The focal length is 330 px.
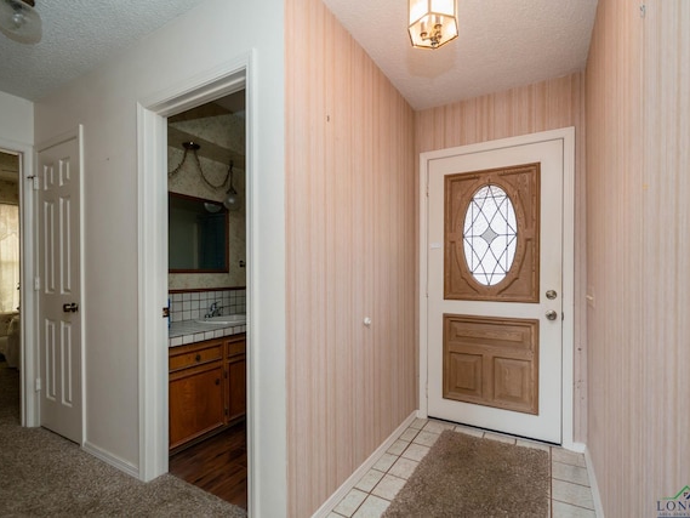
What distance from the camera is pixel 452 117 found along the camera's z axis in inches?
111

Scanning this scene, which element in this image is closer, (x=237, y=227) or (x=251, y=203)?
(x=251, y=203)

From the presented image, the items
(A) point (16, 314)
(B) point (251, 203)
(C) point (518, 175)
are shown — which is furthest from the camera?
(A) point (16, 314)

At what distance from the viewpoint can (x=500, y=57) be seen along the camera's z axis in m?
2.21

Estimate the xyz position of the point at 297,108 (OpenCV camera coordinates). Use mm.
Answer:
(-226, -721, 1584)

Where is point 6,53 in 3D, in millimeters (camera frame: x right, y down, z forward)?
(-2202, -1334, 2191)

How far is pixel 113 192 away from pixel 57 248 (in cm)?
85

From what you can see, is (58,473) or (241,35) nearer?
(241,35)

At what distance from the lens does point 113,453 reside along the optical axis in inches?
86.8

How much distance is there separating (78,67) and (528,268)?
3.59 m

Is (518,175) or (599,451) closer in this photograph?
(599,451)

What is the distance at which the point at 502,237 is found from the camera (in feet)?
8.60

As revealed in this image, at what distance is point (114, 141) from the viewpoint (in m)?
2.22

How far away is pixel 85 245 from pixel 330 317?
192cm

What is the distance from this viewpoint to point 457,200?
2.80 metres

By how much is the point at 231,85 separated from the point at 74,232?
1.73 metres

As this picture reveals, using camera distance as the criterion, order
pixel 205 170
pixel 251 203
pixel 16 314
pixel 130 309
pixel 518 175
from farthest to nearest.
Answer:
1. pixel 16 314
2. pixel 205 170
3. pixel 518 175
4. pixel 130 309
5. pixel 251 203

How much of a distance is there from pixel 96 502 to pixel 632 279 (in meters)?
2.80

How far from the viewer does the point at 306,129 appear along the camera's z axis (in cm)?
164

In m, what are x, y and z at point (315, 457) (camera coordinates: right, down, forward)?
(-0.15, 1.02, 1.69)

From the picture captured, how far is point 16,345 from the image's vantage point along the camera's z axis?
14.8 feet

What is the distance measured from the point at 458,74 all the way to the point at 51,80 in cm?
303

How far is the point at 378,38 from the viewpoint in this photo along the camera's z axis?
2055mm
